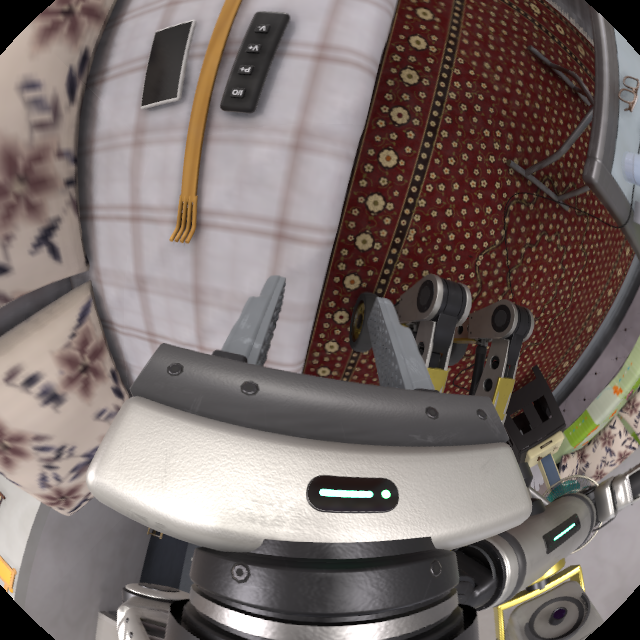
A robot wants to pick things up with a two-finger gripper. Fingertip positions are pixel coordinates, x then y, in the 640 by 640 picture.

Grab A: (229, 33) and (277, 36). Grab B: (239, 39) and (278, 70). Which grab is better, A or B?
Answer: B

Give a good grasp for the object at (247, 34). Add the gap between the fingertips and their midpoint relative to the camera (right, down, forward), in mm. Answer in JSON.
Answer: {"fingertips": [[230, 59], [281, 63]], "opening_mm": 73, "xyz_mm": [-84, -338, 191]}

